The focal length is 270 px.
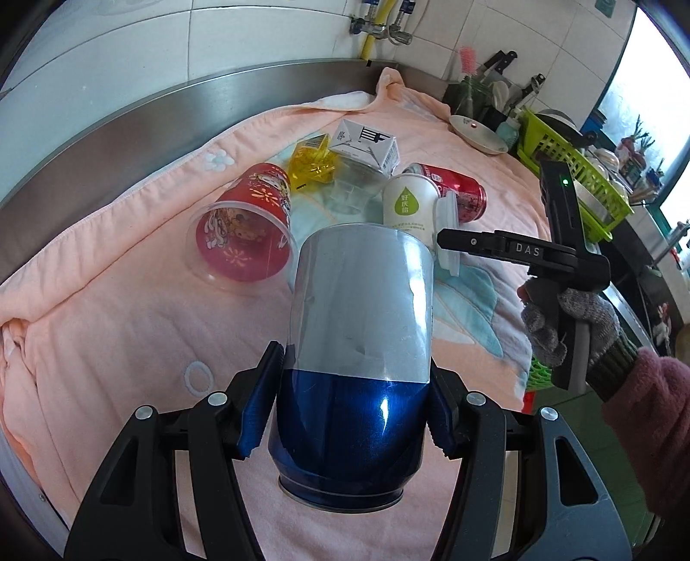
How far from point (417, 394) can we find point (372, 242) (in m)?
0.057

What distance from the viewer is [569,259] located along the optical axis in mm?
152

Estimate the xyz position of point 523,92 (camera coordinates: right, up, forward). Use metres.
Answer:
(0.606, 0.642, 0.591)

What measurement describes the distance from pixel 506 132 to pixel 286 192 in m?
0.722

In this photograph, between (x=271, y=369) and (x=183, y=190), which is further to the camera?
(x=183, y=190)

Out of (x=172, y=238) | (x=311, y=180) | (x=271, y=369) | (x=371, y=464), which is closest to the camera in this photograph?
(x=371, y=464)

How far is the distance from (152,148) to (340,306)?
12.68 inches

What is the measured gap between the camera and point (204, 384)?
169mm

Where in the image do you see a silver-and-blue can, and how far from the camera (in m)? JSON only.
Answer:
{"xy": [358, 341], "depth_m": 0.086}

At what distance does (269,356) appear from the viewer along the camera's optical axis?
9.7 centimetres

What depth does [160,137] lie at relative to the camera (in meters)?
0.231

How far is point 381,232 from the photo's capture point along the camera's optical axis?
0.100 m

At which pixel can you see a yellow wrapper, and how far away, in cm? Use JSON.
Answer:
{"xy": [313, 166], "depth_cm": 27.3}

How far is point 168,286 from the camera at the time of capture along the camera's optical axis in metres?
0.202

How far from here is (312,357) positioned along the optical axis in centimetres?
8.7

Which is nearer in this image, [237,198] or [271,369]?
[271,369]

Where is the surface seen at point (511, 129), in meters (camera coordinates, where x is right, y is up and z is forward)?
(0.477, 0.436, 0.575)

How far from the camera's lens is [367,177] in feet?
0.891

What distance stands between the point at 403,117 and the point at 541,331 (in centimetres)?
56.4
